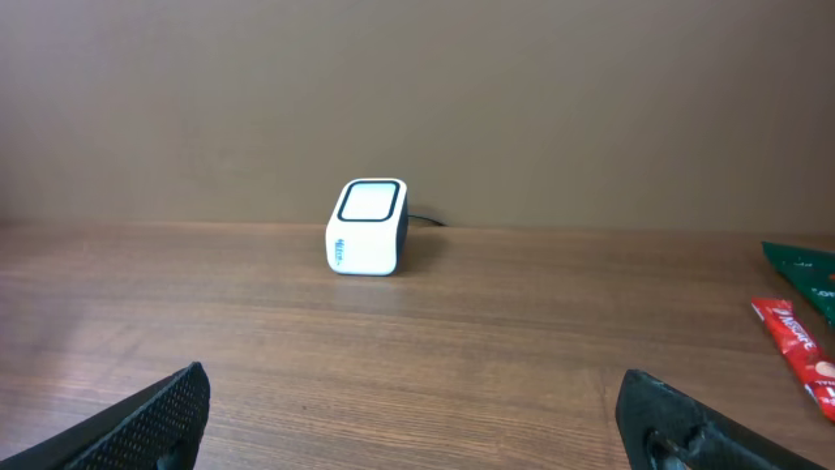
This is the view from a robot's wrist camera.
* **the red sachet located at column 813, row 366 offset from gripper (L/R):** 31.1 cm to the right
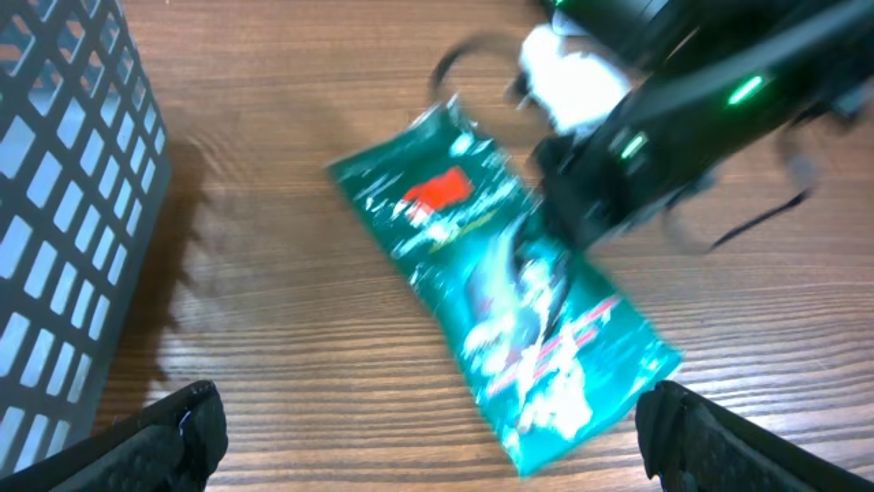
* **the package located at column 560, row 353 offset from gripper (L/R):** 8.4 cm to the right
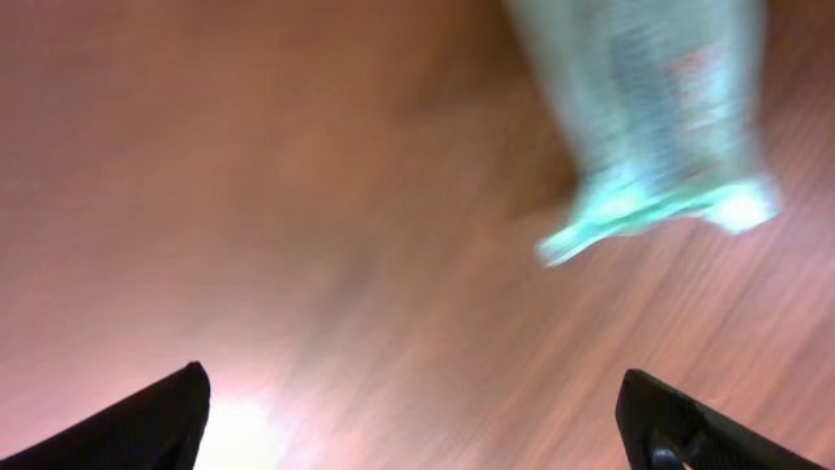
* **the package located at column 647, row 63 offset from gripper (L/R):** 9.0 cm to the right
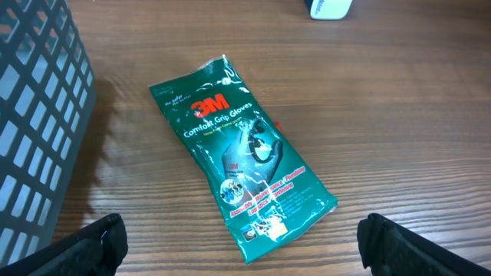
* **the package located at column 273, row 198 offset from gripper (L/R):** 3.5 cm to the right
